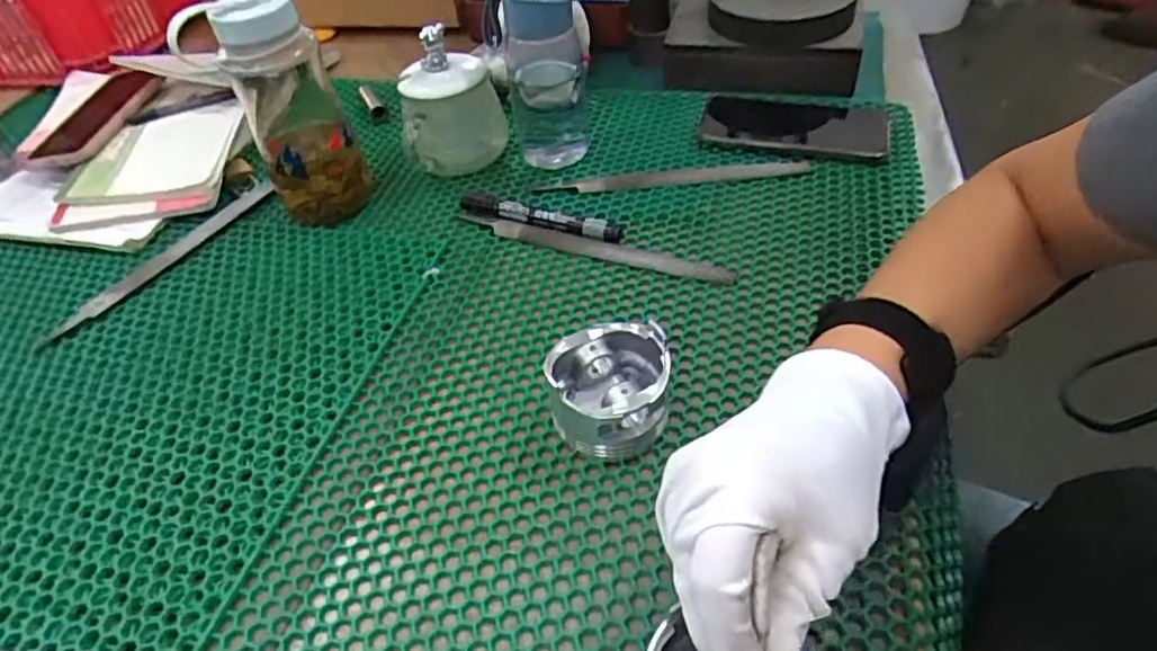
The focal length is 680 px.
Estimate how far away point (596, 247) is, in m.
0.537
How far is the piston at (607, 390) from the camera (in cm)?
41.1
